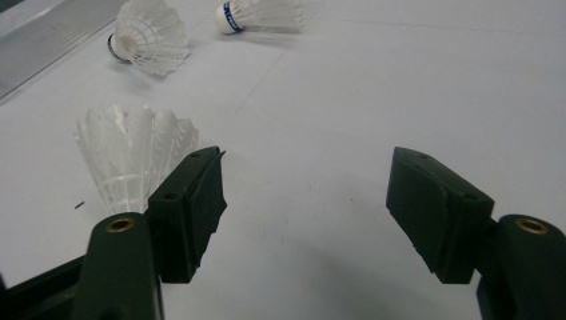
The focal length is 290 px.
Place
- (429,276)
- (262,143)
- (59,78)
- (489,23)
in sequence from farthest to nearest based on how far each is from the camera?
1. (59,78)
2. (489,23)
3. (262,143)
4. (429,276)

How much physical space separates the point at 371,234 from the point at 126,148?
12.2 cm

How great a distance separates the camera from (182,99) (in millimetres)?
229

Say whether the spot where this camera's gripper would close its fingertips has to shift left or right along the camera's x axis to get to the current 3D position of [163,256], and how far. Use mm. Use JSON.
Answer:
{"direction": "left", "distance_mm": 38}

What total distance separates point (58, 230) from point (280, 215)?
5.30 inches

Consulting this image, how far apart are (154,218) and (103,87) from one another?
246 millimetres

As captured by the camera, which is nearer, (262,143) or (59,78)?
(262,143)

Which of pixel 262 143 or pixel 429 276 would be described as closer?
pixel 429 276

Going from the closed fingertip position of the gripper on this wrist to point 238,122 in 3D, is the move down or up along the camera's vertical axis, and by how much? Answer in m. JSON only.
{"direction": "up", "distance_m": 0.033}

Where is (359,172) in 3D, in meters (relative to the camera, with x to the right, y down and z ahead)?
(0.042, 0.007, 0.159)

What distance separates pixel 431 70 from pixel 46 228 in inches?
10.59

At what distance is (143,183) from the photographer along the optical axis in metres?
0.14

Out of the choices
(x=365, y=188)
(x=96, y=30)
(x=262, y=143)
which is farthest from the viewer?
(x=96, y=30)

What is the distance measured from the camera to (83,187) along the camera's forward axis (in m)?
0.19

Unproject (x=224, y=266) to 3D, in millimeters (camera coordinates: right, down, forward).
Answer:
(-28, 52, 140)

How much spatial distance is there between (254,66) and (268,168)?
0.355 ft

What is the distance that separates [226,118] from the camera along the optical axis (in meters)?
0.21

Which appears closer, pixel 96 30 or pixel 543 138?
pixel 543 138

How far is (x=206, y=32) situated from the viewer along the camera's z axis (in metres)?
0.29

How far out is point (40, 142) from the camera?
0.748 feet

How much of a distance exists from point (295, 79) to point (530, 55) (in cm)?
15.9

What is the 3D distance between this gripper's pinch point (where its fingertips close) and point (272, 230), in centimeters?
4.8

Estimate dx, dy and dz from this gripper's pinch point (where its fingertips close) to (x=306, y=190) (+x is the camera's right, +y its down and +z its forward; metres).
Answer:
(0.004, 0.010, 0.046)

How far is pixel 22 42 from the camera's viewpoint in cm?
35.5

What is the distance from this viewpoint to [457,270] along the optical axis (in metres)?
0.07

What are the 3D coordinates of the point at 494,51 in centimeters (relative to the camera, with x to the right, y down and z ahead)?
(14.8, -7.6, 20.1)

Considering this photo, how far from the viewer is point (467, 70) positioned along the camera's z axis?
0.639ft
